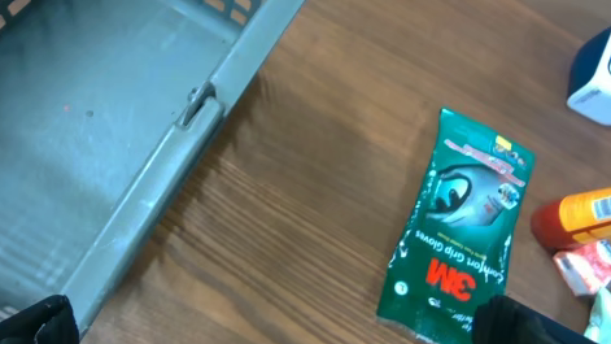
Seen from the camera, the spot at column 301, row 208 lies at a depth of 18.5 inches.
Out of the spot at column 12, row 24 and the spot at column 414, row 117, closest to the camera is the spot at column 12, row 24.
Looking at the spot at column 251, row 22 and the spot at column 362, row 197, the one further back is the spot at column 362, row 197.
